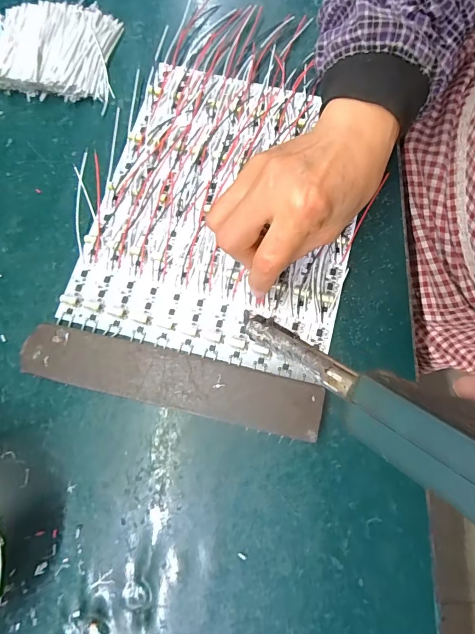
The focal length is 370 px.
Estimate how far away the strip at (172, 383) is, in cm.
25.2
